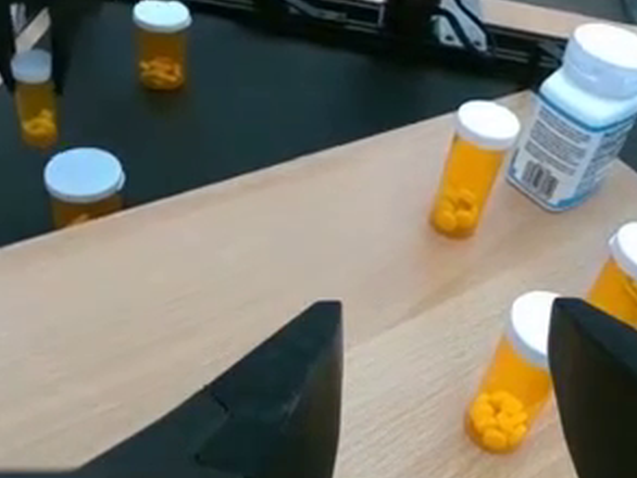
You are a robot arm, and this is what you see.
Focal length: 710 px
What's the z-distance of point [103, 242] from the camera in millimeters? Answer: approximately 296 mm
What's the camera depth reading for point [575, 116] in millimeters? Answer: approximately 308 mm
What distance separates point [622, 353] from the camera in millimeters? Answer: approximately 82 mm
